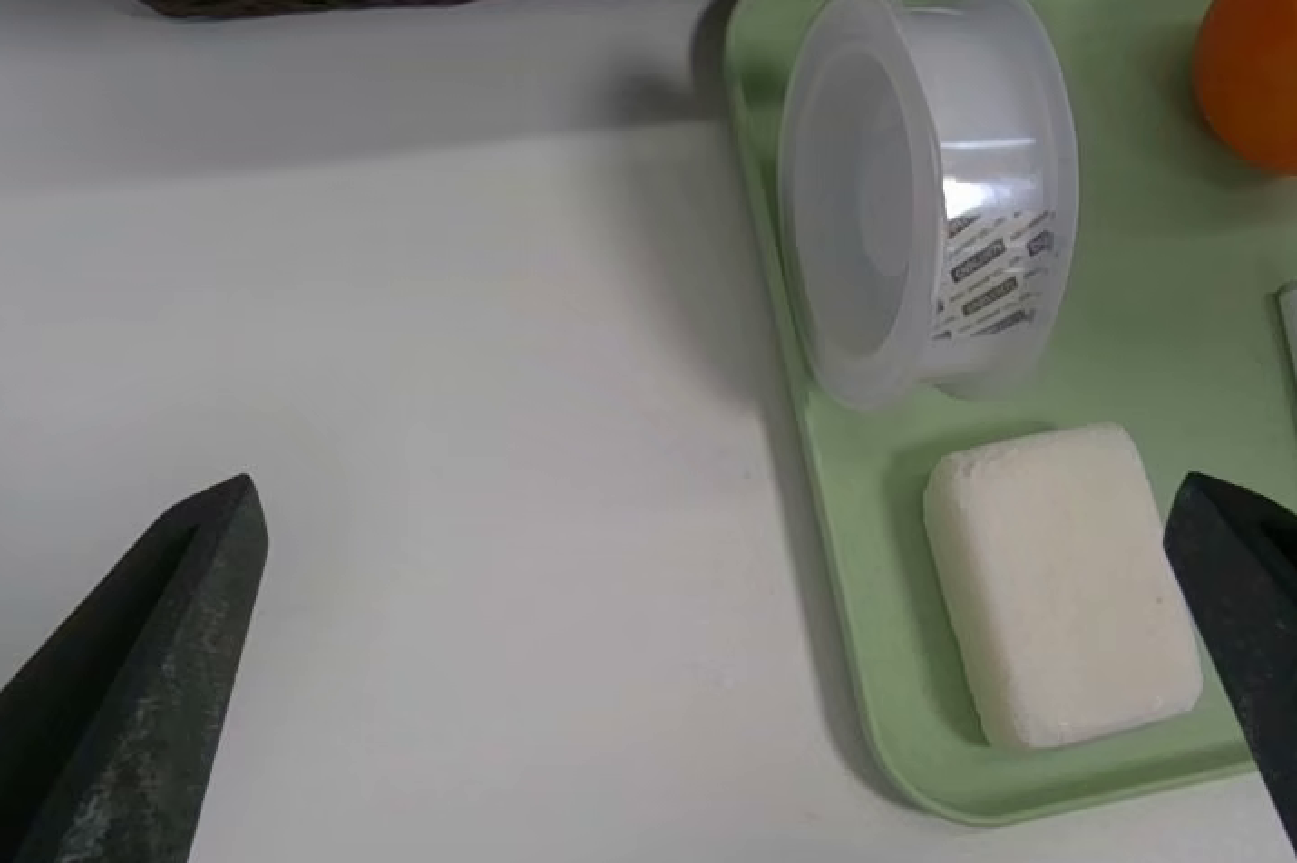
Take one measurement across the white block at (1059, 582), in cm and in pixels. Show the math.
Physical size ≈ 8.3 cm
Endpoints: (1019, 439), (1102, 734)
Size in the image = √((1102 − 1019)² + (734 − 439)²) = 306 px
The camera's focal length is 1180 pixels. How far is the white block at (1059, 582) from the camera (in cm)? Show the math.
Depth = focal length × physical size ÷ size in the image = 1180 × 8.3 ÷ 306 = 32.0 cm
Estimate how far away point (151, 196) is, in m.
0.338
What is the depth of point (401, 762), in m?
0.319
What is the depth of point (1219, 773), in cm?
33.8
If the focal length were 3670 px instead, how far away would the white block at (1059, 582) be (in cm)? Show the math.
Depth = focal length × physical size ÷ size in the image = 3670 × 8.3 ÷ 306 = 99.5 cm
